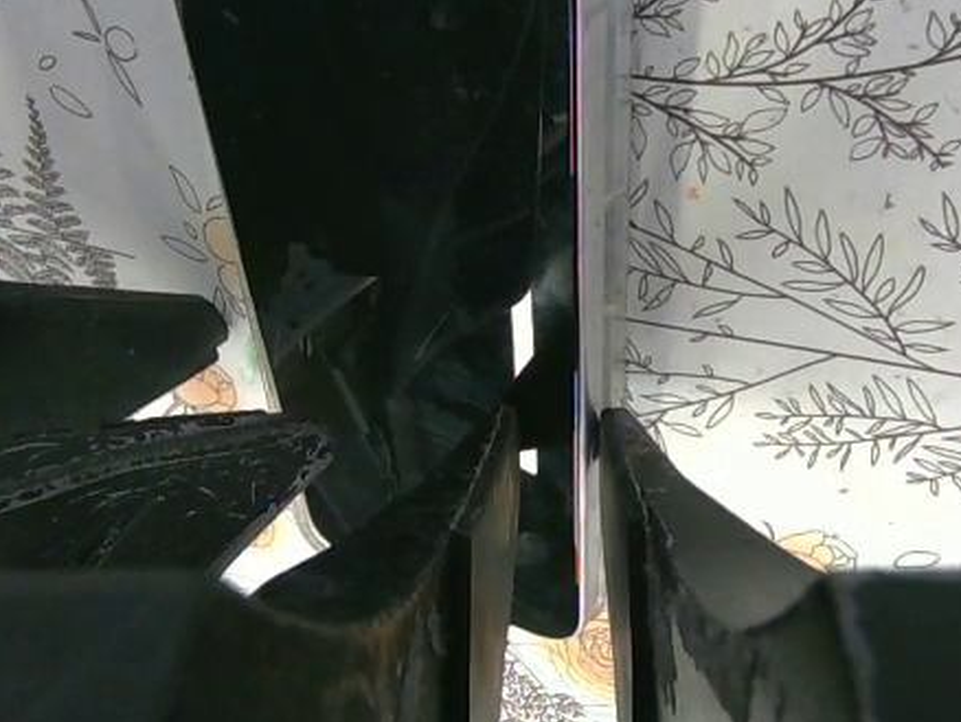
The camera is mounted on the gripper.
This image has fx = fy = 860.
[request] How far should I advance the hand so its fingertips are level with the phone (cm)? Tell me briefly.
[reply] Around 2.5 centimetres to go.
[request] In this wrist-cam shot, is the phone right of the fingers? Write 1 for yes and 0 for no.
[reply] 0
